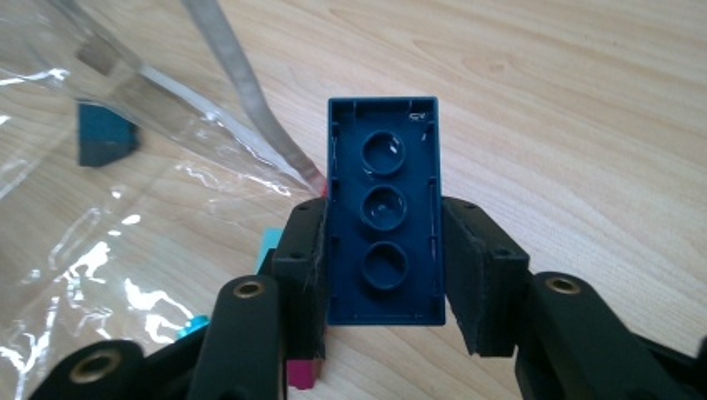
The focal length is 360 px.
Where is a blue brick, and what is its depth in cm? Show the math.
Location: (384, 210)
Opposite edges: (382, 99), (386, 324)
Size in pixels = √((386 - 382)² + (324 - 99)²) = 225 px
Physical size ≈ 6.3 cm
Distance from the camera = focal length × physical size / size in pixels = 360 × 6.3 / 225 = 10.1 cm
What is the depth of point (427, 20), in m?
0.27
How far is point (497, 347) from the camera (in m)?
0.08
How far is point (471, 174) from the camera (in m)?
0.22
